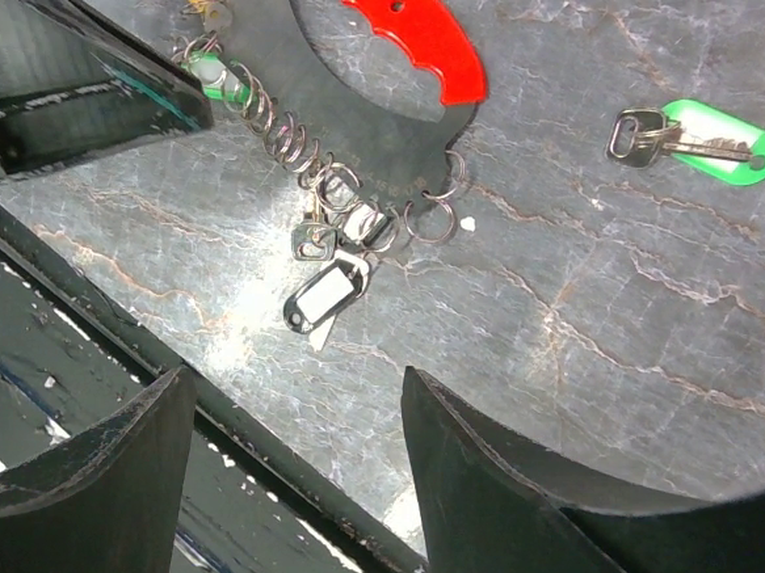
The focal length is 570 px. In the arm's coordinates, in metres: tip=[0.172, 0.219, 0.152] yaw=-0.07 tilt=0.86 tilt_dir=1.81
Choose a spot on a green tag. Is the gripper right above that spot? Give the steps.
Green tag: at (706, 123)
Going straight down, the gripper lands at: (395, 328)
Error right in the image ≈ 0.128 m
Error up in the image ≈ 0.087 m
Image right, in the arm's axes = (cos(yaw), sin(yaw)) = (cos(-0.07), sin(-0.07)) = (0.998, -0.070)
Image up, in the arm's axes = (-sin(yaw), cos(yaw)) = (0.070, 0.998)
Move = error right × image right + error up × image up = 0.128 × (0.998, -0.070) + 0.087 × (0.070, 0.998) = (0.134, 0.078) m
Goal = tip + move = (0.172, 0.219) + (0.134, 0.078) = (0.306, 0.297) m
Length of the move = √(0.134² + 0.078²) = 0.155 m
Lined up (within 0.02 m)? 0.155 ≥ 0.02, so no
